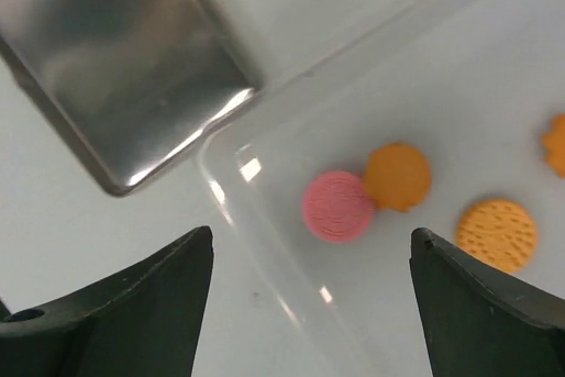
[request] Suppose this photo were printed on window glass so it reads correctly from indoors. Seen from indoors, is the orange cookie at (498,233) to the left or right of the pink cookie at (336,207)?
[reply] right
[request] To check whether a tray fits between them, you run a ruler from the pink cookie at (336,207) toward the orange cookie at (498,233). Which way in the picture does it point, left or right?
[reply] right
